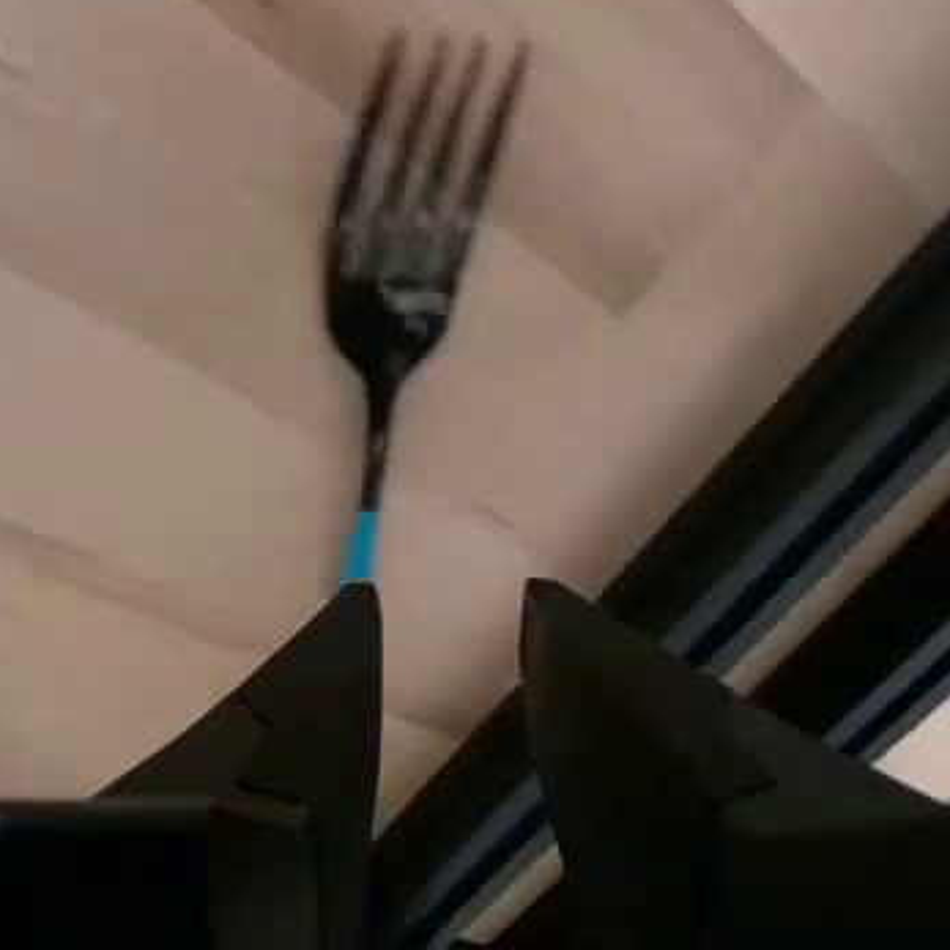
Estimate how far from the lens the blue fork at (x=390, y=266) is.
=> approx. 133 millimetres
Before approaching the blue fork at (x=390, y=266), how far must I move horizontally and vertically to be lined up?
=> 8 millimetres to the left, 36 millimetres up
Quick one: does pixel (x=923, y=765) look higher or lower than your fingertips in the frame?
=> lower
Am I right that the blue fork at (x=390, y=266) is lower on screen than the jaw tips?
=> no
